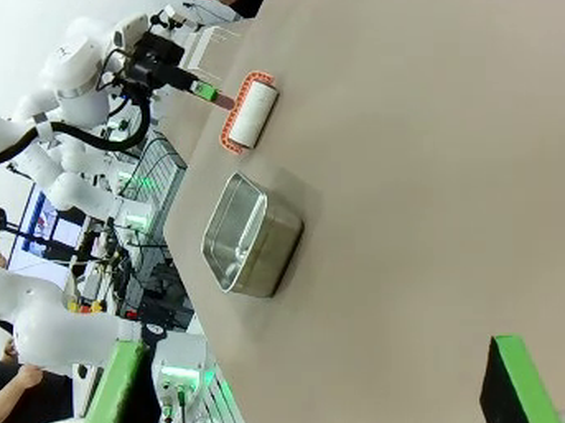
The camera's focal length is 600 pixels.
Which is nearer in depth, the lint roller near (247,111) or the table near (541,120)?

table

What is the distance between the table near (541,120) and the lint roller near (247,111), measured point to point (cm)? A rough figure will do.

58

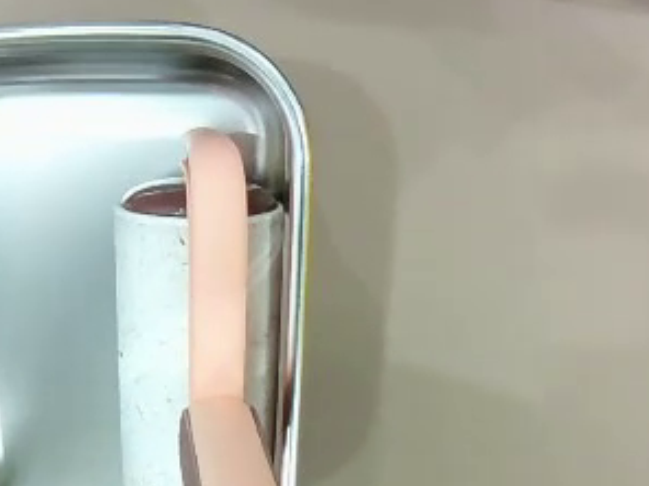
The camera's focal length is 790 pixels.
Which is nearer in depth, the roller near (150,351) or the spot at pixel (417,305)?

roller near (150,351)

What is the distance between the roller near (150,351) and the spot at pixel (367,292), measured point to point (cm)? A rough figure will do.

7

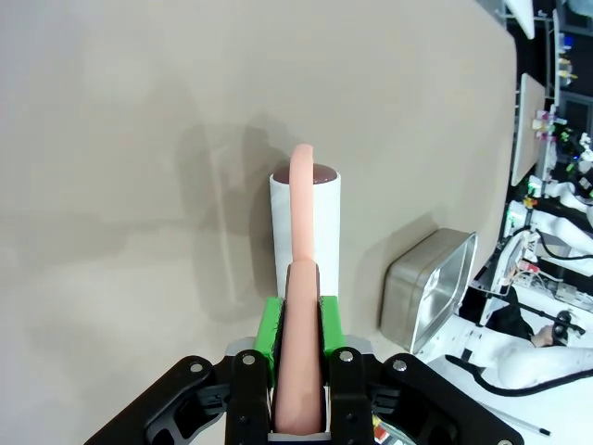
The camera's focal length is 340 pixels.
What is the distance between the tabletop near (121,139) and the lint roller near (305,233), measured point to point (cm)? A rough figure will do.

11

